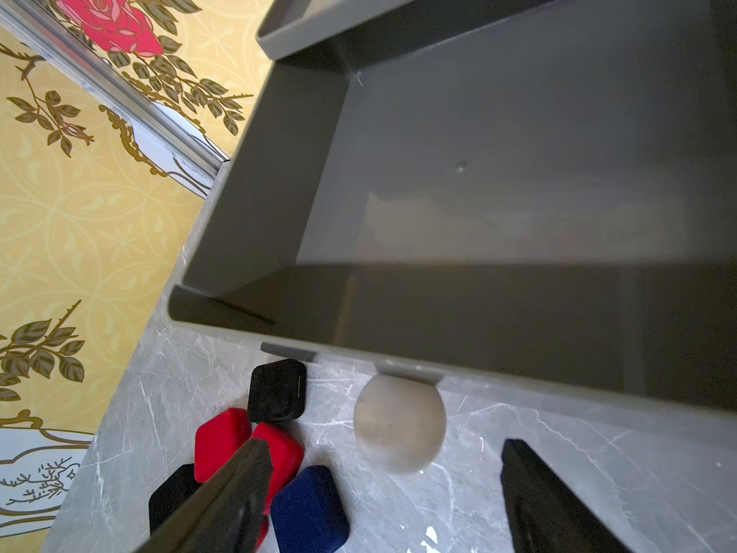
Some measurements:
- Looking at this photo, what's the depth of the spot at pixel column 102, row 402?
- Depth: 52.7 centimetres.
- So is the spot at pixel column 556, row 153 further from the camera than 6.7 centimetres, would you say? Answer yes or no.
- Yes
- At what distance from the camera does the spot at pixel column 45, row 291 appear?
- 47.4 centimetres or so.
